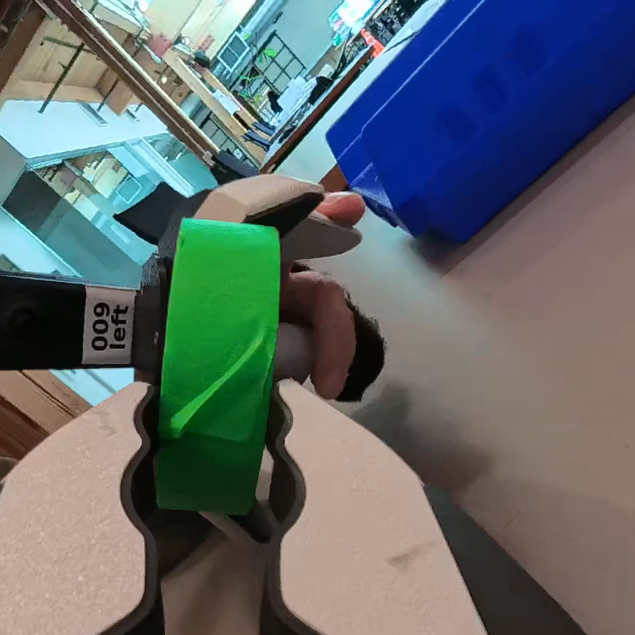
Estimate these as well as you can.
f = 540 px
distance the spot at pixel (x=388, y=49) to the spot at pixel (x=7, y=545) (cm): 183.0
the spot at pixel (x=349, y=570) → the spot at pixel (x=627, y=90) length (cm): 38.7
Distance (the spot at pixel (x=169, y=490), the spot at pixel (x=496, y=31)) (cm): 32.9
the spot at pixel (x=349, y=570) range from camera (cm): 7.4
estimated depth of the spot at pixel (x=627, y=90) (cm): 38.6
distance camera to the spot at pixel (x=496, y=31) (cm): 36.0
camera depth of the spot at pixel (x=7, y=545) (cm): 6.8
